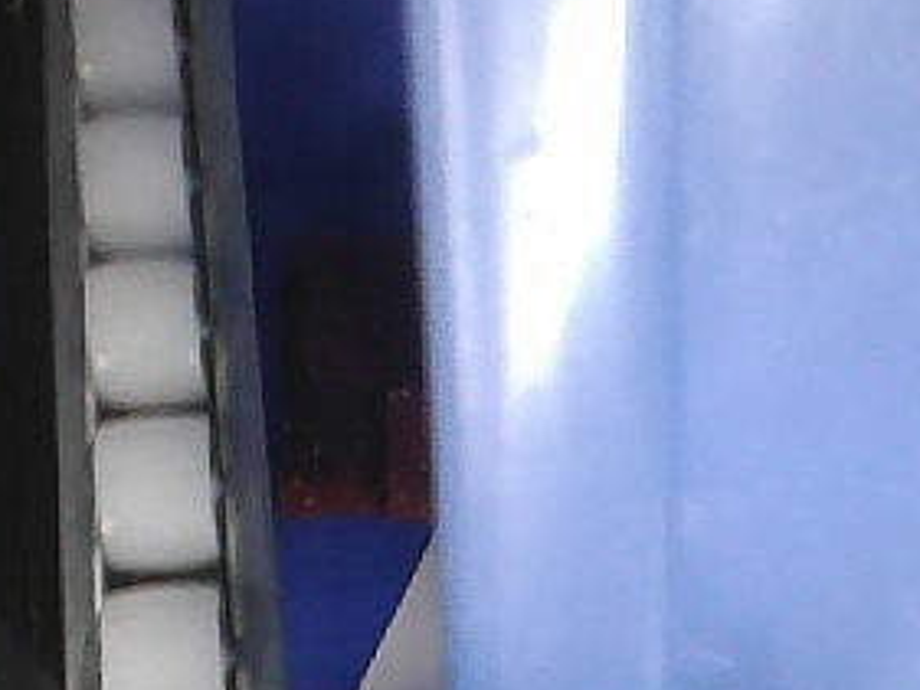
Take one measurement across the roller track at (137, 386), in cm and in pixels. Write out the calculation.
Actual span: about 4.3 cm
Endpoints: (60, 389), (256, 382)
Apparent span = sqrt((256 - 60)^2 + (389 - 382)^2) = 196 px
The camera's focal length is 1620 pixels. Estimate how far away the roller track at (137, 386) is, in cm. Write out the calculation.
Distance = focal length * actual span / apparent span = 1620 * 4.3 / 196 = 35.5 cm
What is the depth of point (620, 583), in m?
0.09
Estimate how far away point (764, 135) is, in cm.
15.2
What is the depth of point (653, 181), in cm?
8.5
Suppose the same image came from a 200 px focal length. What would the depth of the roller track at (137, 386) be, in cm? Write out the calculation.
Distance = focal length * actual span / apparent span = 200 * 4.3 / 196 = 4.4 cm
